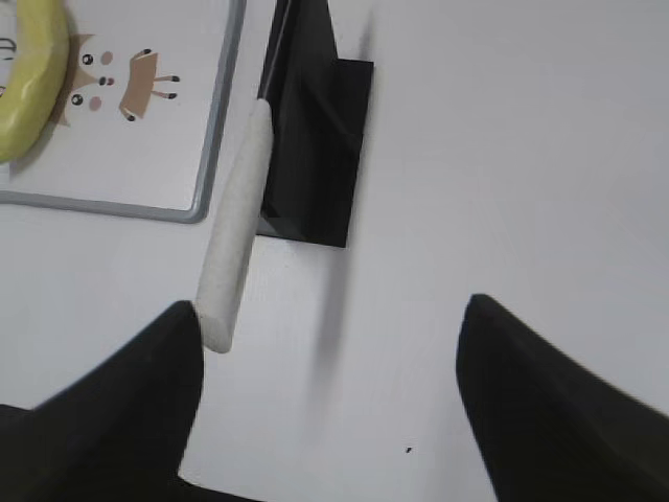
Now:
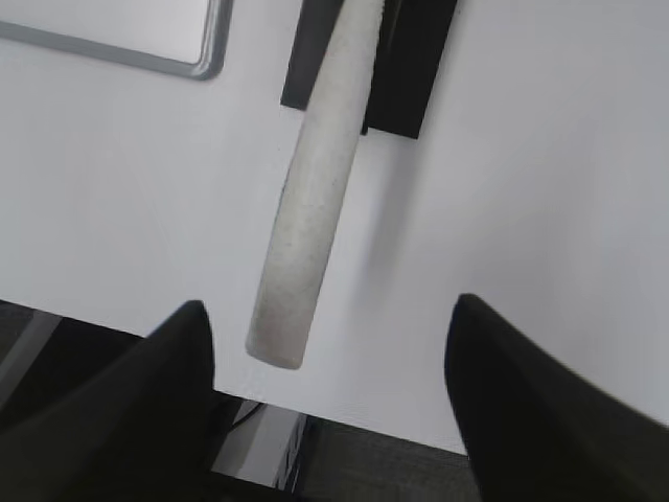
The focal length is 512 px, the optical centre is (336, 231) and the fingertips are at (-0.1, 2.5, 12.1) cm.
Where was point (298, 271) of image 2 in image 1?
[223, 252]
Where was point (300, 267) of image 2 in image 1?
[224, 249]
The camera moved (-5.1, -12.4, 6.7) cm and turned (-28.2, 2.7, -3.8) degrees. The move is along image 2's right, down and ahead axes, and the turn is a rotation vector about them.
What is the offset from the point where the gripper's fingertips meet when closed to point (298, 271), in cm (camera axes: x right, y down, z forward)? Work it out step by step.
Same point in image 1: (223, 252)
Lens distortion: small
Without the rotation = (223, 252) rotated by (28.2, -2.7, 3.8) degrees = (190, -28)
Disparity in y = -28 - 271 = -299 px
Pixels from centre = -28 - 231 = -259 px
Depth = (focal length × move down - pixels from centre × move ahead) / disparity = (512 × (-12.4) - (-259) × 6.7) / (-299) = (-6348.8 - (-1735.3)) / (-299) = -4613.5 / (-299) = 15.4 cm
Right of the camera = (x - centre x) × depth / focal length = (298 - 336) × 15.4 / 512 = -1.1 cm
Down from the camera = (y - centre y) × depth / focal length = (271 - 231) × 15.4 / 512 = 1.2 cm
From the fingertips = (right, down, depth) - fingertips = (-1.1, 1.2, 15.4) - (-0.1, 2.5, 12.1) = (-1.0, -1.3, 3.3) cm
Would the fingertips close on that exact spot? no
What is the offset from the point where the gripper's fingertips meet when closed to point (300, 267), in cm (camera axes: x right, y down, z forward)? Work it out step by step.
Same point in image 1: (224, 249)
Lens distortion: small
Without the rotation = (224, 249) rotated by (28.2, -2.7, 3.8) degrees = (191, -32)
Disparity in y = -32 - 267 = -299 px
Pixels from centre = -32 - 231 = -263 px
Depth = (focal length × move down - pixels from centre × move ahead) / disparity = (512 × (-12.4) - (-263) × 6.7) / (-299) = (-6348.8 - (-1762.1)) / (-299) = -4586.7 / (-299) = 15.3 cm
Right of the camera = (x - centre x) × depth / focal length = (300 - 336) × 15.3 / 512 = -1.1 cm
Down from the camera = (y - centre y) × depth / focal length = (267 - 231) × 15.3 / 512 = 1.1 cm
From the fingertips = (right, down, depth) - fingertips = (-1.1, 1.1, 15.3) - (-0.1, 2.5, 12.1) = (-1.0, -1.4, 3.2) cm
Would the fingertips close on that exact spot? no
